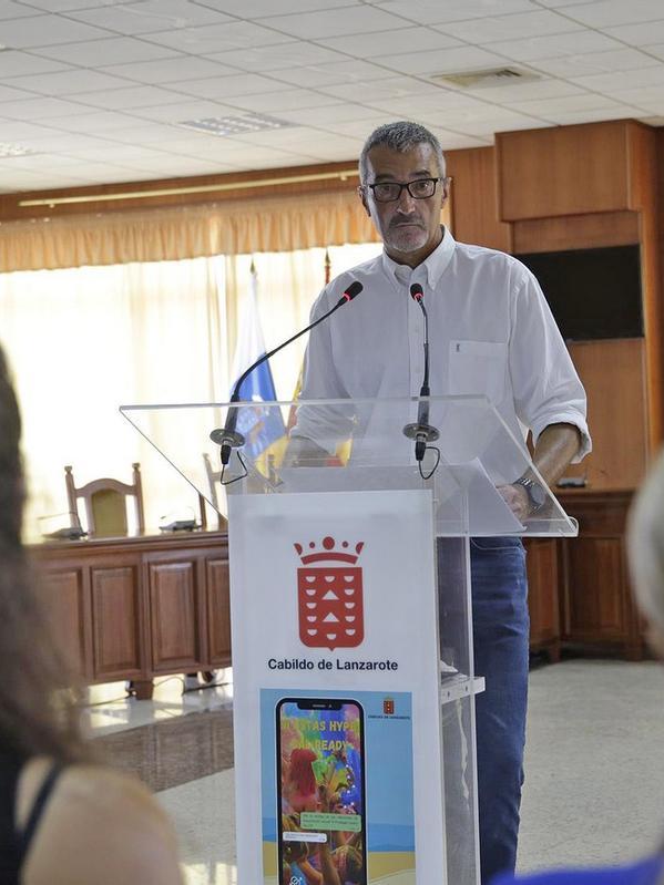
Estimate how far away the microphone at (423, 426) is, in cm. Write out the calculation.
Opposite edges: (409, 288), (424, 461)
True span across the line of sight ≈ 28.2 cm
Span in the image = √((424 − 409)² + (461 − 288)²) = 174 px
Focal length ≈ 1530 px
Depth = focal length × true span / span in the image = 1530 × 28.2 / 174 = 248.0 cm
